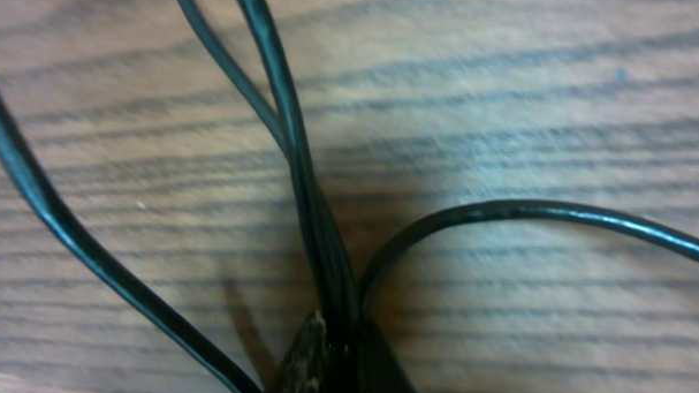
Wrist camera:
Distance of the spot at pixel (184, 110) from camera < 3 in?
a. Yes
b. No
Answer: b.
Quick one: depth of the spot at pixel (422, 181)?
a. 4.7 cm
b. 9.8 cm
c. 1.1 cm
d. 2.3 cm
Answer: b.
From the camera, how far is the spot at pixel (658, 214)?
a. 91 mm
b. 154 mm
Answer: a.
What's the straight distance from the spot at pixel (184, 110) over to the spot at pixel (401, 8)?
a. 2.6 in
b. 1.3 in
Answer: a.
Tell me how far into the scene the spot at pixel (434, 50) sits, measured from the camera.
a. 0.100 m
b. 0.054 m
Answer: a.
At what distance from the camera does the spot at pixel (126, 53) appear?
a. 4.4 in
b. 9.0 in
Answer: a.
